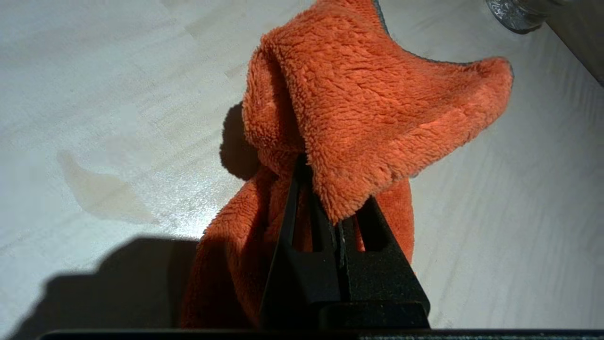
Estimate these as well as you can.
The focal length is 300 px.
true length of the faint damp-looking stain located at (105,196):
4.7 cm
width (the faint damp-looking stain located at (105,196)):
2.0 cm
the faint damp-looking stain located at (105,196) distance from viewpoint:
14.2 cm
